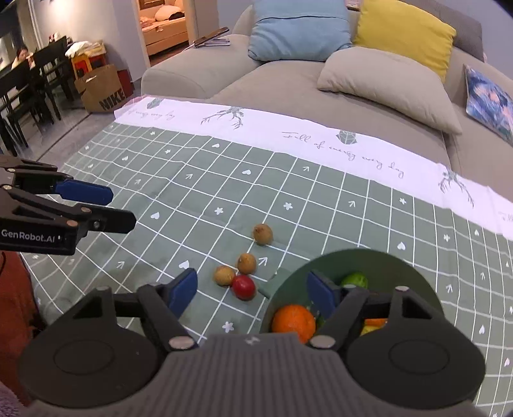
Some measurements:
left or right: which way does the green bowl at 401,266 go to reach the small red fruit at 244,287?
Left
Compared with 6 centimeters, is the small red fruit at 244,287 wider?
No
